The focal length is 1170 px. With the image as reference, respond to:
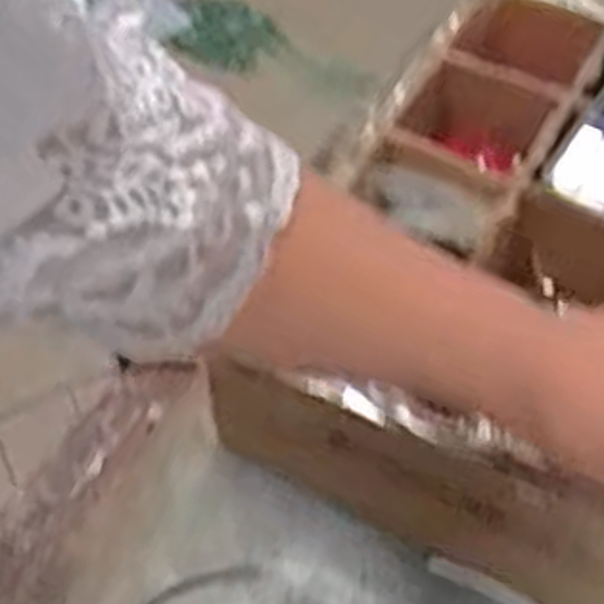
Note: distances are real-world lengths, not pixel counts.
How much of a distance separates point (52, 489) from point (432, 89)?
13.07 inches

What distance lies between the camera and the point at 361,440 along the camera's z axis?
57.6cm

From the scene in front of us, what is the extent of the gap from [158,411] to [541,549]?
240 millimetres

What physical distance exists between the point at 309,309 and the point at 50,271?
0.154 metres

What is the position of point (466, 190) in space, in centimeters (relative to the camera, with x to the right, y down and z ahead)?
(9.3, -6.3, 65.1)

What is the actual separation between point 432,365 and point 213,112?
5.35 inches

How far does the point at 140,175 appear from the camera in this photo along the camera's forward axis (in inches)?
12.94

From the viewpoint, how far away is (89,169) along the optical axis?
32.2 cm

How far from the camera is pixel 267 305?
43.3 cm

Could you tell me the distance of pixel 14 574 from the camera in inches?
24.52

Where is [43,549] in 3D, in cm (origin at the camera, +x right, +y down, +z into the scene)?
(-13.5, 12.9, 63.3)

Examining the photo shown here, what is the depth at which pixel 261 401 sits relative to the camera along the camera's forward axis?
597 millimetres

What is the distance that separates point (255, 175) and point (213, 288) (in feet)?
0.127

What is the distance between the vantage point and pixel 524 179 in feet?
2.063

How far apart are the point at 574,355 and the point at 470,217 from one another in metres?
0.208

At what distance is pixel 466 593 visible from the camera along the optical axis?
60.6 cm

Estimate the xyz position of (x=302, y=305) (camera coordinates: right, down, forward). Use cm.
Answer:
(0.0, 0.1, 43.2)

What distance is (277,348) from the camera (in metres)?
0.447
